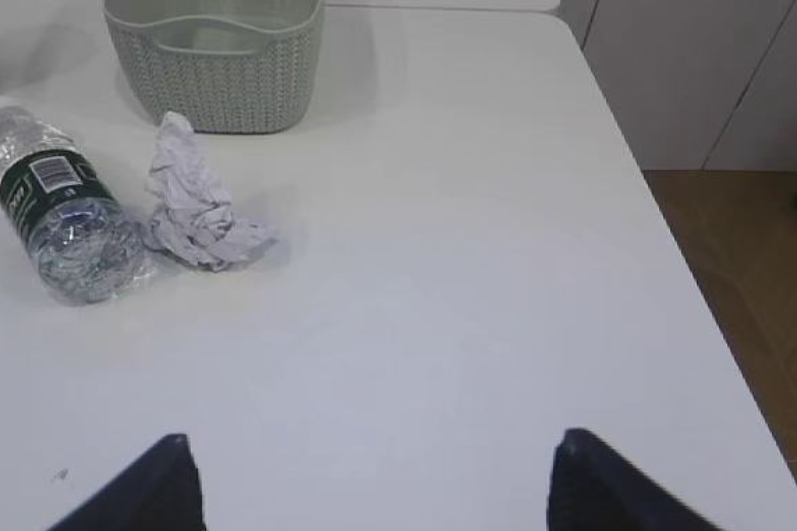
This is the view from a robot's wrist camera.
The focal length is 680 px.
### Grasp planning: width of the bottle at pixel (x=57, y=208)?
About 5.6 cm

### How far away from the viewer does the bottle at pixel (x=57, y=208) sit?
About 38.7 cm

